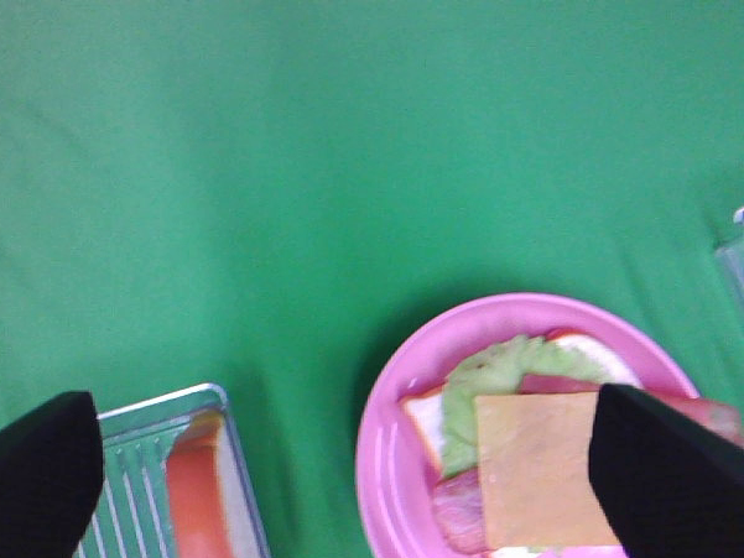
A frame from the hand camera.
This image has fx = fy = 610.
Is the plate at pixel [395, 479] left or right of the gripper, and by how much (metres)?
Right: 0.032 metres.
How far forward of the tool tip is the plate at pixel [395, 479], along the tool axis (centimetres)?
Roughly 18.9 centimetres.
